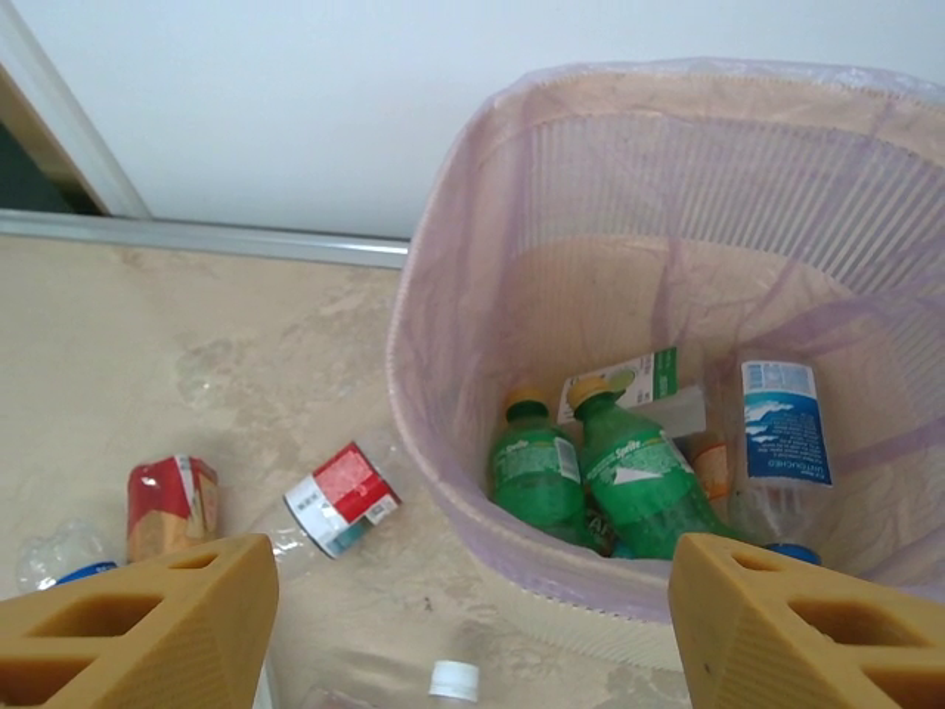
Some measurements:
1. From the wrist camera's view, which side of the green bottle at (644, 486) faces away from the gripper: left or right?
right
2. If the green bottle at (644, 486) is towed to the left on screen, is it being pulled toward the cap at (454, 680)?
yes
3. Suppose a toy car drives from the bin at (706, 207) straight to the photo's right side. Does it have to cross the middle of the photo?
no
